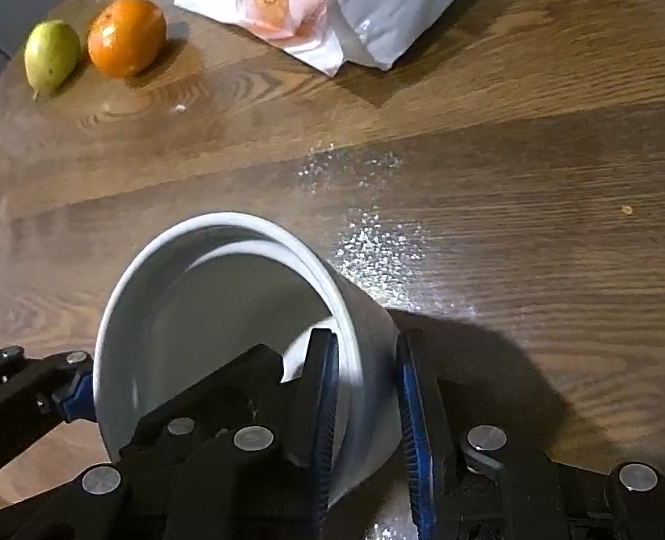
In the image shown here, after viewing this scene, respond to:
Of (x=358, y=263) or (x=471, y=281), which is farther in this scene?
(x=358, y=263)

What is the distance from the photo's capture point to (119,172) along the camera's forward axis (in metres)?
0.302

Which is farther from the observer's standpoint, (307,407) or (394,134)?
(394,134)

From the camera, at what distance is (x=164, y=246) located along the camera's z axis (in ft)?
0.439

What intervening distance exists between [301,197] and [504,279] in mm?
101

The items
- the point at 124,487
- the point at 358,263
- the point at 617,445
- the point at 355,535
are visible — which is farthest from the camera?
the point at 358,263

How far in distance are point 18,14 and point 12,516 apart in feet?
4.723

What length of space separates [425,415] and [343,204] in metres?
0.140

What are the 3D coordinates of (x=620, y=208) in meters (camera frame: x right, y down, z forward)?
(0.106, -0.020, 0.161)

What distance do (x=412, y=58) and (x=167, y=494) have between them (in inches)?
8.60

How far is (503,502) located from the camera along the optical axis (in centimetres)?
6.6

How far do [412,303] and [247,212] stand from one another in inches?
3.84

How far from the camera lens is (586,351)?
152mm

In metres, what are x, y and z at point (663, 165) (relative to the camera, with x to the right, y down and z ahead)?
(0.126, -0.037, 0.157)

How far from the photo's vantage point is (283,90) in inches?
10.20

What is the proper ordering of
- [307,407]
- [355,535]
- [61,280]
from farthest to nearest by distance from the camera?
[61,280]
[355,535]
[307,407]

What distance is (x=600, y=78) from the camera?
0.180 metres

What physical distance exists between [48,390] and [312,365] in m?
0.089

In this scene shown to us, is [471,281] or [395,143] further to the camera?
[395,143]

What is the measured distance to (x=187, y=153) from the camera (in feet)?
0.906

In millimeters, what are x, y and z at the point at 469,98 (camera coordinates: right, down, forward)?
(61, -75, 205)

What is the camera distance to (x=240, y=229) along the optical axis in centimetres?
12.8

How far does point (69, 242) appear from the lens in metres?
0.303
